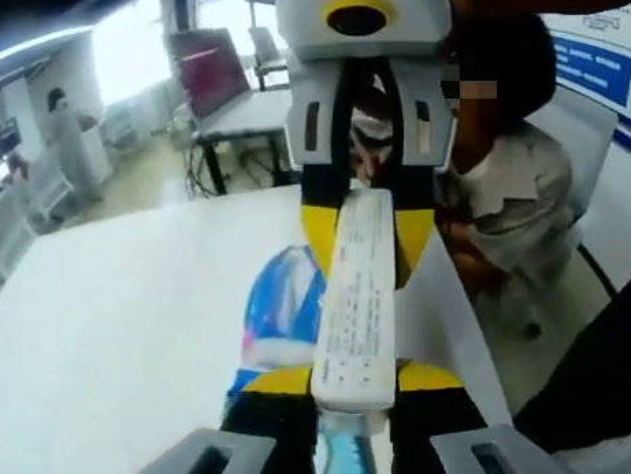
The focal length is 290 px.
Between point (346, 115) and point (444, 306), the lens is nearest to point (346, 115).
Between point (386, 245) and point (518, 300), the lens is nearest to point (386, 245).
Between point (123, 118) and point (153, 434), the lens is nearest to point (153, 434).
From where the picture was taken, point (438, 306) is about 29 cm away.
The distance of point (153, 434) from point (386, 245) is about 30 cm.
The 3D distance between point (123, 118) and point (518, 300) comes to 476 cm.
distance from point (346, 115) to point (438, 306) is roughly 23 cm
